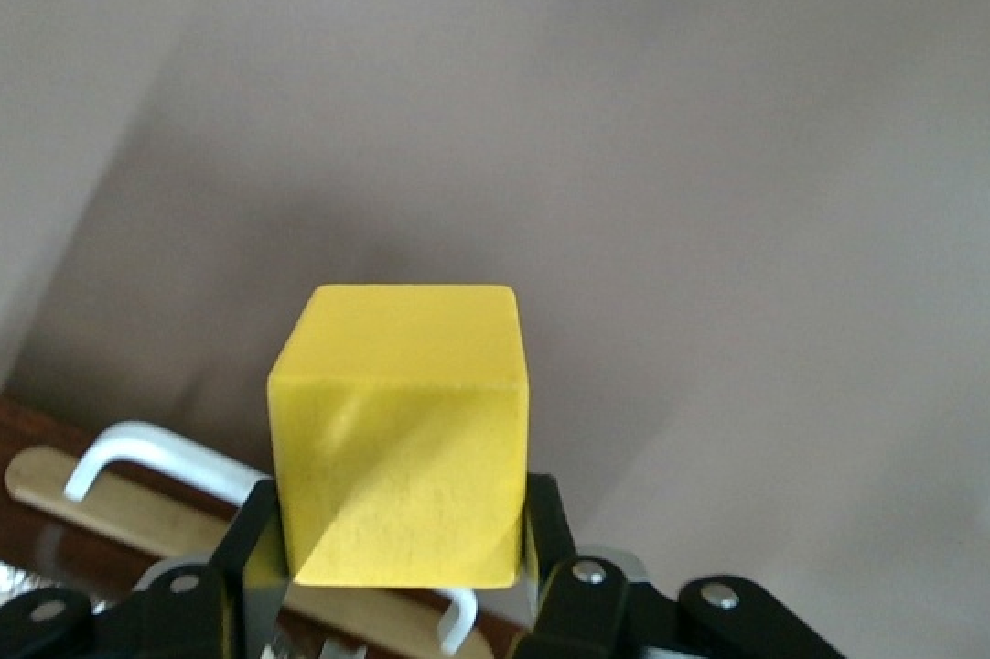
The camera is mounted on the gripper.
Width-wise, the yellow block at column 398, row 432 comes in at 48mm.
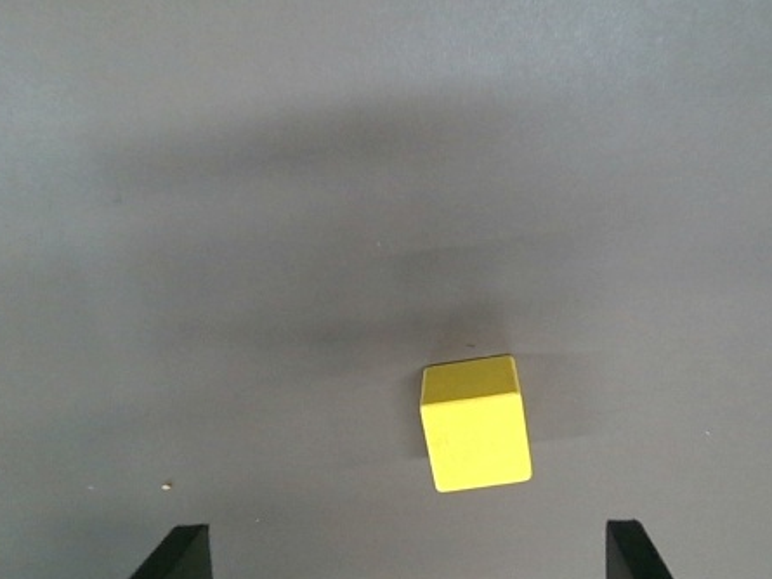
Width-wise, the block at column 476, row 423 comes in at 51mm.
